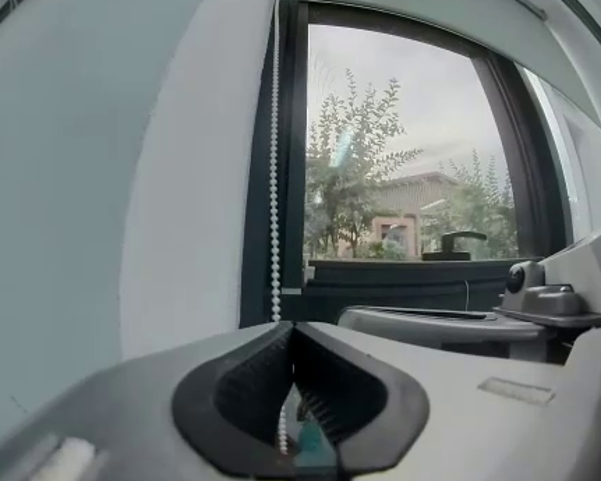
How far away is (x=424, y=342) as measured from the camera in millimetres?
83

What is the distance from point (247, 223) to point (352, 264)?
18.0cm

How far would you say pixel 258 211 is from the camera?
296 mm

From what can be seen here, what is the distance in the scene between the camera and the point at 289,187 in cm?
34.0

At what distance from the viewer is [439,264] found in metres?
0.356

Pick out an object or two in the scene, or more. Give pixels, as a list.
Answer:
- window [412, 147]
- white bead chain [274, 174]

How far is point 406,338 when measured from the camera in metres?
0.089

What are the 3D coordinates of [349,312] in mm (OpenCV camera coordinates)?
(27, 40, 113)

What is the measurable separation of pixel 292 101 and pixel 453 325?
415 millimetres

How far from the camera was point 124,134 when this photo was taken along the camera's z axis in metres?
0.074

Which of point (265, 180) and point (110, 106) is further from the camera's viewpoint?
point (265, 180)

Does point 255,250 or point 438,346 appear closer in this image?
point 438,346

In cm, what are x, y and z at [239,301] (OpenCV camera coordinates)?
(-8.4, 8.7, 28.2)

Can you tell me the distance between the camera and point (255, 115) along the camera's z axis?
30.0cm

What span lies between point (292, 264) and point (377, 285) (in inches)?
5.78

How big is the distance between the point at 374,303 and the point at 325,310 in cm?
8.3

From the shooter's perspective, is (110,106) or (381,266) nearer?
(110,106)

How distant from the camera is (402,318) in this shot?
0.310 feet
